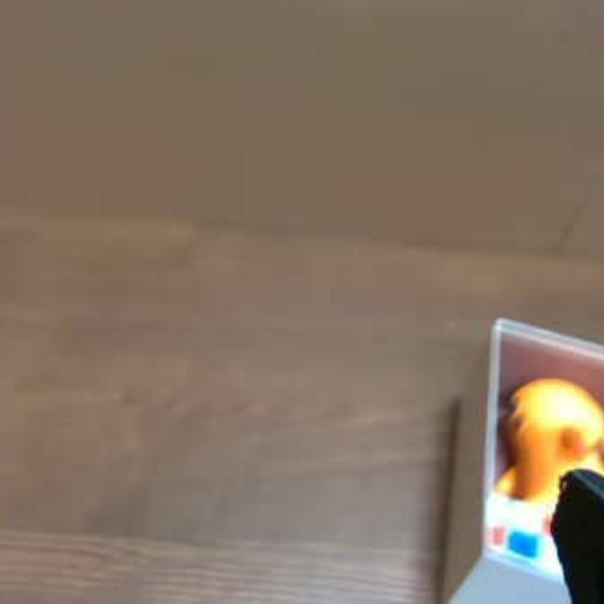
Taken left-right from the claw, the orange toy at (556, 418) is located 20.5 centimeters right.
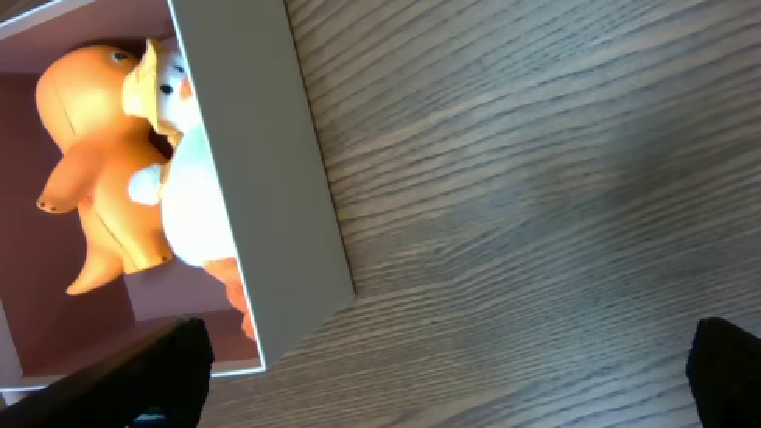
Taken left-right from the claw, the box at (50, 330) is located 23.9 centimeters left.
